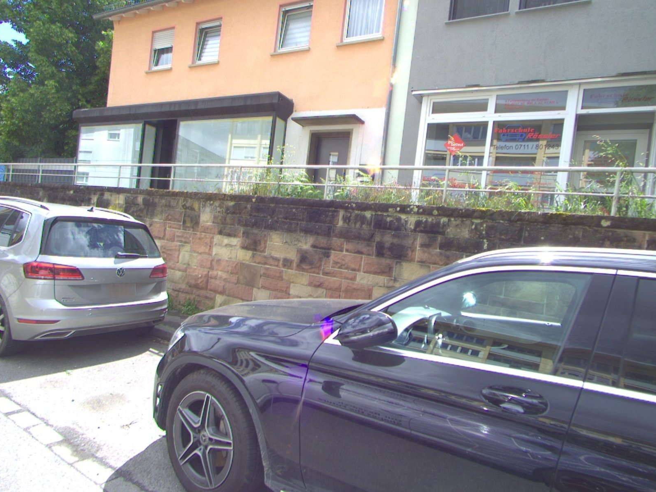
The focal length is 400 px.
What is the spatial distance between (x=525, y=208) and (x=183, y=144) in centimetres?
990

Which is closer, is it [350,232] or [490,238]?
[490,238]

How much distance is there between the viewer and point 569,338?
2736 mm

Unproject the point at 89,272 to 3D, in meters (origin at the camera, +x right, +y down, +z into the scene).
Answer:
(-2.46, 0.26, 4.21)

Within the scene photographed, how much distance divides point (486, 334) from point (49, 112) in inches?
665

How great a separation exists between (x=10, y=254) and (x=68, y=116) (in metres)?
14.3

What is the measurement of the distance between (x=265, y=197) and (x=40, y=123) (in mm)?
13821

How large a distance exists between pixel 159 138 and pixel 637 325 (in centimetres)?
1353

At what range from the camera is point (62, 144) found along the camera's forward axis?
16.3 m

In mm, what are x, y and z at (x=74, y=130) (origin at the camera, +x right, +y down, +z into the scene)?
(-10296, -4515, 16710)

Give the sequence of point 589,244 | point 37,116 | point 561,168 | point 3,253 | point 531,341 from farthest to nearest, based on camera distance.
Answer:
point 37,116 → point 3,253 → point 561,168 → point 589,244 → point 531,341

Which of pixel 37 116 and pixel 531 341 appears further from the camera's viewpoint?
pixel 37 116

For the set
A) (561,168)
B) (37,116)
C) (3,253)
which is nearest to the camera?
(561,168)

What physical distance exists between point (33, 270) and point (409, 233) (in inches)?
152

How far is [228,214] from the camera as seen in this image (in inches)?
236

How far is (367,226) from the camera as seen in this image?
15.7 feet

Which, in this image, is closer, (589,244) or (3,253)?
(589,244)

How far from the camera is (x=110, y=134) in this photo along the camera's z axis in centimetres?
1380

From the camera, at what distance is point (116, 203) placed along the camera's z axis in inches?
296

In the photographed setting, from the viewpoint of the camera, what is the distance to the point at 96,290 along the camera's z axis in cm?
434

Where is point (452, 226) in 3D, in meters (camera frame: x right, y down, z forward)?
(1.32, -0.20, 4.25)

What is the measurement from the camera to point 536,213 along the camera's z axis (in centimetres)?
395

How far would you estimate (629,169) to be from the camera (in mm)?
3580
